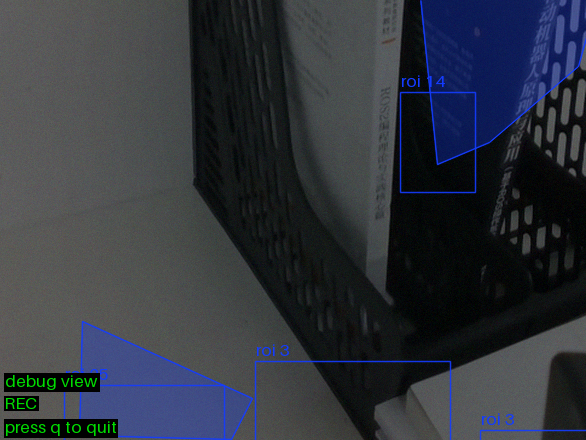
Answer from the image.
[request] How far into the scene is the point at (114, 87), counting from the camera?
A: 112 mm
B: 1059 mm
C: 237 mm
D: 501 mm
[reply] D
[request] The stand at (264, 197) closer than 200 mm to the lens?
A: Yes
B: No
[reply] B
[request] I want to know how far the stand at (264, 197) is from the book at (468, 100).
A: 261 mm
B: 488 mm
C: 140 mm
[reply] C
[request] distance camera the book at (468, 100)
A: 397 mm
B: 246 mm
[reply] A
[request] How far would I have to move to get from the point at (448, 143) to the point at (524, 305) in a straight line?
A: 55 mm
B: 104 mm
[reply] B
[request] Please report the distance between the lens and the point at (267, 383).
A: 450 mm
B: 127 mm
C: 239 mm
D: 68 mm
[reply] A
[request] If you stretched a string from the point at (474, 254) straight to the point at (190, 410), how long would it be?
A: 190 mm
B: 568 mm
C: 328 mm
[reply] A
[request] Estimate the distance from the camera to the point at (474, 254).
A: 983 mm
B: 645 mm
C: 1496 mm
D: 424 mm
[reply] D
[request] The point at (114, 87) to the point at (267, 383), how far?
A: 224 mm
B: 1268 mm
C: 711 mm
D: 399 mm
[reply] A
